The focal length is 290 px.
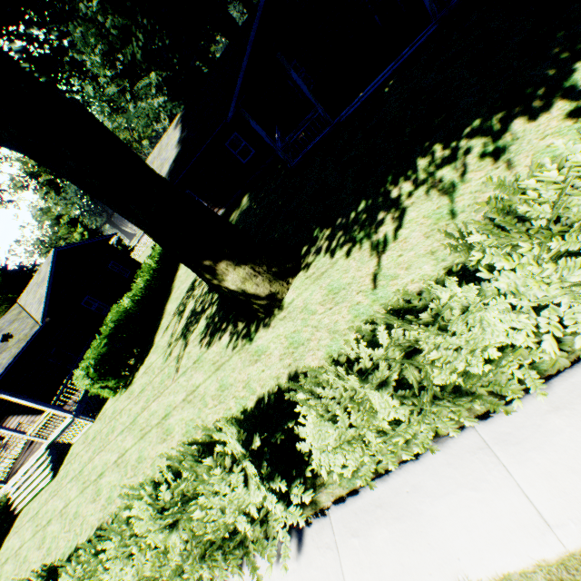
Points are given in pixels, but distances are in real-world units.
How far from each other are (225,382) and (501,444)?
6.28 meters

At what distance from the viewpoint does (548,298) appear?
9.43 ft

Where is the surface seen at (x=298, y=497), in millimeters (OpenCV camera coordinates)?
(110, 2947, 4145)

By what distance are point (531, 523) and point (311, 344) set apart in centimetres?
407

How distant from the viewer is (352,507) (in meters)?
3.74

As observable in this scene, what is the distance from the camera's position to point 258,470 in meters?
4.10

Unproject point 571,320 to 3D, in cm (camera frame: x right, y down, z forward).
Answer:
(268, 28, 277)

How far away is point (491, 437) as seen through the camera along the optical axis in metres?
3.13

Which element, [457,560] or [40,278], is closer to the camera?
[457,560]

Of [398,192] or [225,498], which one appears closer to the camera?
[225,498]

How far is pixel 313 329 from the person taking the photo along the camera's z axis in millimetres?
6402

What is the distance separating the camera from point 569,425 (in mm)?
2766

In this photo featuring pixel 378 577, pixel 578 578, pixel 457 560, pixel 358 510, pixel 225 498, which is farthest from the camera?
pixel 225 498

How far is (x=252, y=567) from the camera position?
157 inches

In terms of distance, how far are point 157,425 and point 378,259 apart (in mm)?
8569

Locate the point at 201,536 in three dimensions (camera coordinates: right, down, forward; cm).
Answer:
(-129, 355, 420)

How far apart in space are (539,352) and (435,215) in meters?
3.22

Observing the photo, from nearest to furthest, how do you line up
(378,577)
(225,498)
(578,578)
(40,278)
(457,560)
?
1. (578,578)
2. (457,560)
3. (378,577)
4. (225,498)
5. (40,278)

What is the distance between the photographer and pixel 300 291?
25.0 feet

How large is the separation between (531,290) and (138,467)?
10.5m

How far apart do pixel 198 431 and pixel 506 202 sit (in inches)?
310

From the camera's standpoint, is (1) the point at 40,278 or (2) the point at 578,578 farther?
(1) the point at 40,278

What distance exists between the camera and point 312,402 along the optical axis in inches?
161
